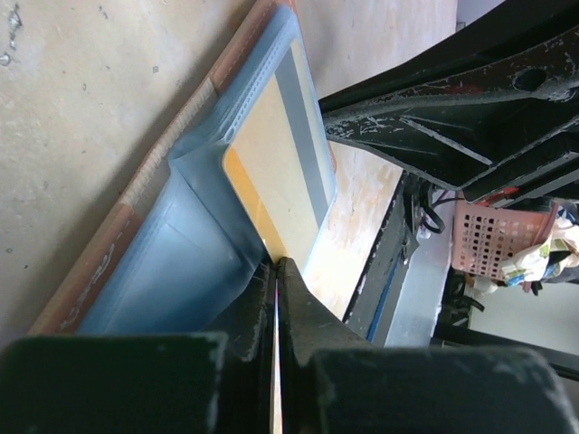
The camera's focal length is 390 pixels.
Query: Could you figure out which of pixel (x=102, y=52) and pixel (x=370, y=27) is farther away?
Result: pixel (x=370, y=27)
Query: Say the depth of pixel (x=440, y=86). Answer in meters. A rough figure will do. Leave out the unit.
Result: 0.15
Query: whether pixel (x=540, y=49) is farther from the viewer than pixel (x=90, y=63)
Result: Yes.
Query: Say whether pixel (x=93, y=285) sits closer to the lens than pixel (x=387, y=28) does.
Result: Yes.
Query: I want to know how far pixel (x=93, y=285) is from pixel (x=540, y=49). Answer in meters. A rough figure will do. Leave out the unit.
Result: 0.16
